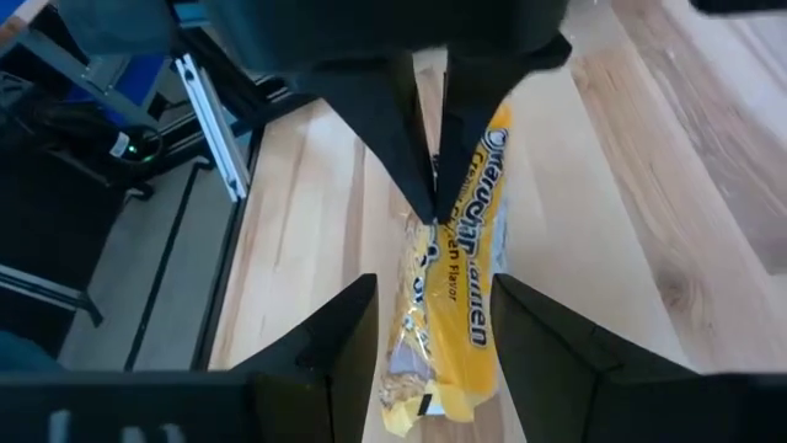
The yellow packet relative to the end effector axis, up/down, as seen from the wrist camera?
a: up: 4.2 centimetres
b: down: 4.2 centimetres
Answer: b
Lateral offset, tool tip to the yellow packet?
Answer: right: 0.5 centimetres
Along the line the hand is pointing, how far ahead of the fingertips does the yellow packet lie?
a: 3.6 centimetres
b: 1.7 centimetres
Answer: b
